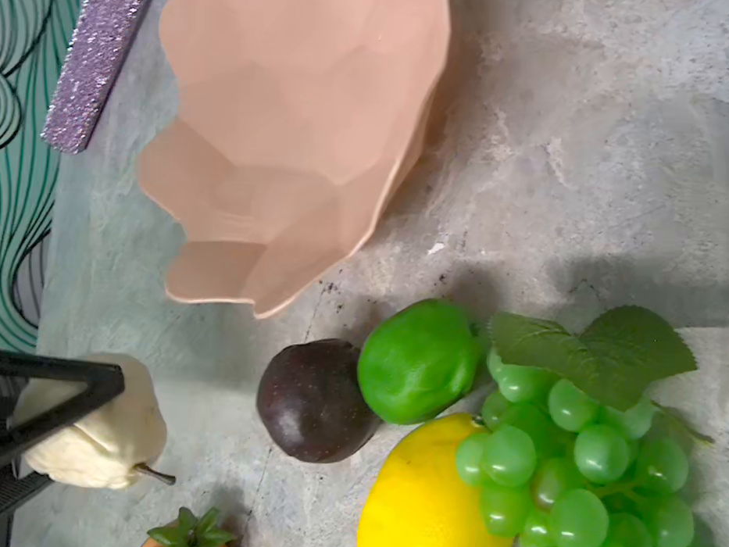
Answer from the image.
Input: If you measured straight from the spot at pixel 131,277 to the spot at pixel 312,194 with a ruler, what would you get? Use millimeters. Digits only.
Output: 269
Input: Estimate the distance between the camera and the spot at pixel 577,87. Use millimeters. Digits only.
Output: 232
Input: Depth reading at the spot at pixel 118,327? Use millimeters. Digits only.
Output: 562
